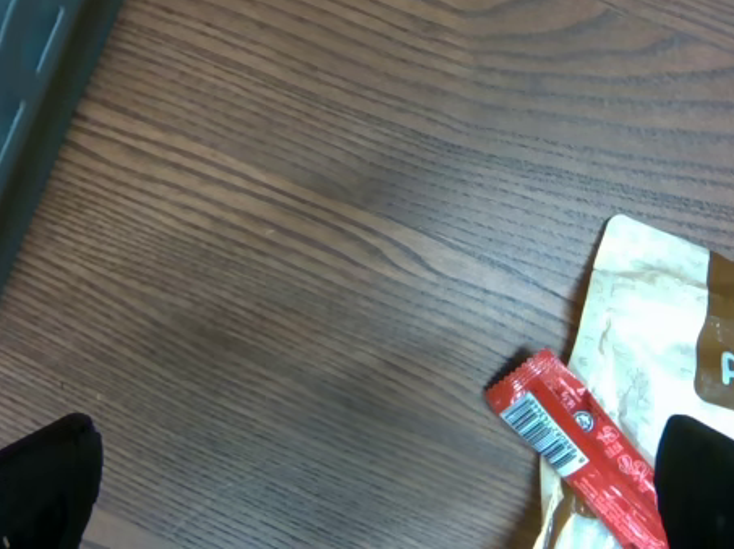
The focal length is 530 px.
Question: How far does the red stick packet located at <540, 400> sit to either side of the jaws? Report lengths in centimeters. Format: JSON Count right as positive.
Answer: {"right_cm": 6.7}

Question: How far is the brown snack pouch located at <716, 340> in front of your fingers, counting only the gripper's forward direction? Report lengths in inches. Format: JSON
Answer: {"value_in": 3.8}

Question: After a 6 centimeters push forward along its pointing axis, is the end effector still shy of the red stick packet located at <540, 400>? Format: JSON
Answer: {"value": true}

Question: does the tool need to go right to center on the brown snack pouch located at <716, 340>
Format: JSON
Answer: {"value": true}

